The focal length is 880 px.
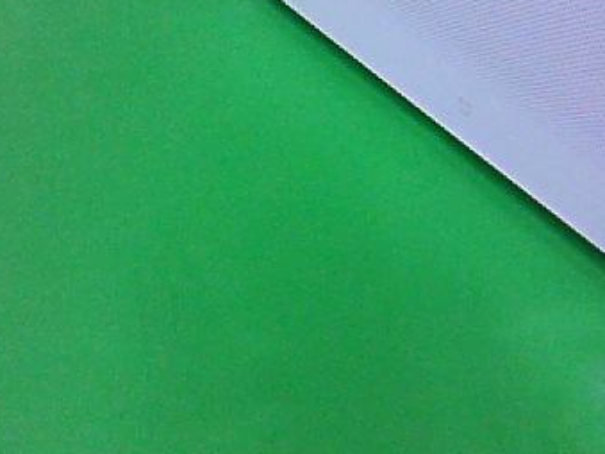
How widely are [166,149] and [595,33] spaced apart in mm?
234

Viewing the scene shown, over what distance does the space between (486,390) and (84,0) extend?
0.336m

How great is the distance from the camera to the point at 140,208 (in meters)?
0.442

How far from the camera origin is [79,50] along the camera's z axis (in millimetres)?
511

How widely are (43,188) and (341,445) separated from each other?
20.1 cm

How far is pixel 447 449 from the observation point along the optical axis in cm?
36.8

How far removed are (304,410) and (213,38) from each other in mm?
234

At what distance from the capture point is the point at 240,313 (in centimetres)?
40.7

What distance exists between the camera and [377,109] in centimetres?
47.3

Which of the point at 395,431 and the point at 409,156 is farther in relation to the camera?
the point at 409,156

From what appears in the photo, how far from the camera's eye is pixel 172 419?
0.380 m

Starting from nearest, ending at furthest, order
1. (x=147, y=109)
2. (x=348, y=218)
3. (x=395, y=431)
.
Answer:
(x=395, y=431) → (x=348, y=218) → (x=147, y=109)

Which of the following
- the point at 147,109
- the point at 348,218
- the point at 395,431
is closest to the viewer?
the point at 395,431

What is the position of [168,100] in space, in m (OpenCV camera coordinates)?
(-0.075, -0.070, 0.484)

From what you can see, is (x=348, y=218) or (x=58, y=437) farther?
(x=348, y=218)

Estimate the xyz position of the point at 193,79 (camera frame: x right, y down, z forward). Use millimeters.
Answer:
(-62, -83, 493)

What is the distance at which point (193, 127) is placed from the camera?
47.2cm

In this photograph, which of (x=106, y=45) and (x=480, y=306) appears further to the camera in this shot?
(x=106, y=45)

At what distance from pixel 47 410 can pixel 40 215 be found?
103 millimetres

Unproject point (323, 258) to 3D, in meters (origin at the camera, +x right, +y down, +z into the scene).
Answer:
(0.010, 0.014, 0.421)

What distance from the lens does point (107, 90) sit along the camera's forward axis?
49.2 cm

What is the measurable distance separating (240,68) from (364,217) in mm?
124

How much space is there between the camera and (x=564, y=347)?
39.0 cm
